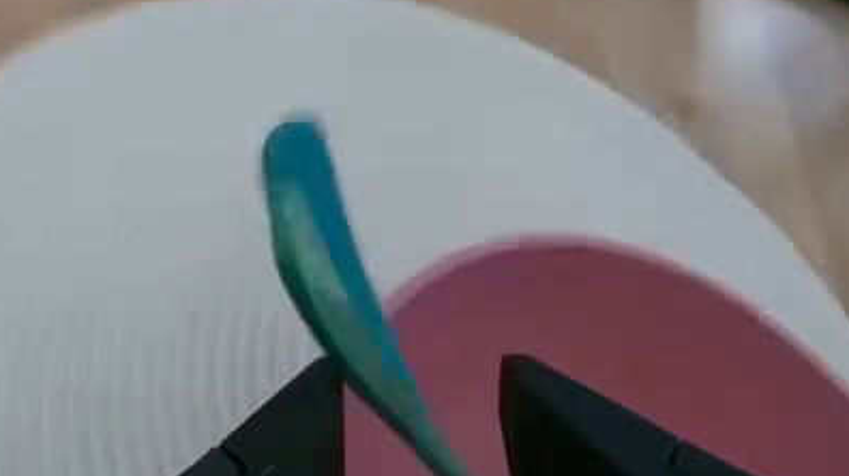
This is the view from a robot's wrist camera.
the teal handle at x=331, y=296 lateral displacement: Left: 1.3 cm
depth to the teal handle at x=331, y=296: 10.0 cm
